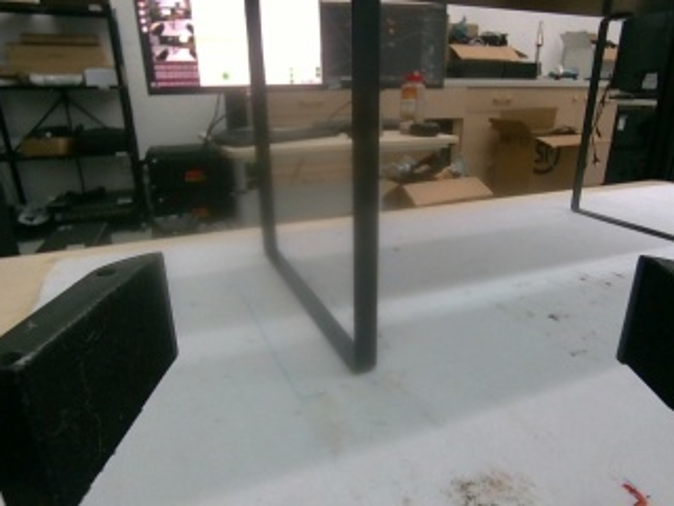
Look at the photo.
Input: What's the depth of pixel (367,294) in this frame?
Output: Somewhere near 8.4 inches.
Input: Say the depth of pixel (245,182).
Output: Around 67.3 inches.
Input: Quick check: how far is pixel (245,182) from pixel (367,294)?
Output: I'd say 61.5 inches.
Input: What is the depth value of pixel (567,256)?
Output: Close to 15.1 inches.
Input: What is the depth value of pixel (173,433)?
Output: The camera is 7.6 inches from pixel (173,433).
